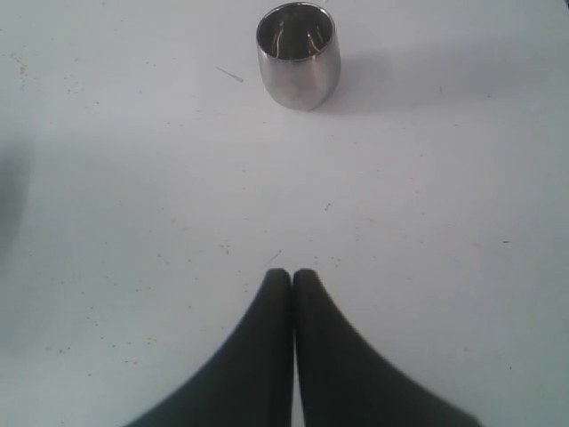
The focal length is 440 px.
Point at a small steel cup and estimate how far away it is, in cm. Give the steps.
Location: (297, 39)
Opposite edges: (260, 62), (339, 50)
Apparent span = √((339 − 260)² + (62 − 50)²) = 80 px
Physical span ≈ 7.0 cm
Distance = focal length × physical span / apparent span = 440 × 7.0 / 80 = 38.5 cm
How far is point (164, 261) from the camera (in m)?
0.373
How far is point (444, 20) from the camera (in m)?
0.456
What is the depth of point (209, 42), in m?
0.489
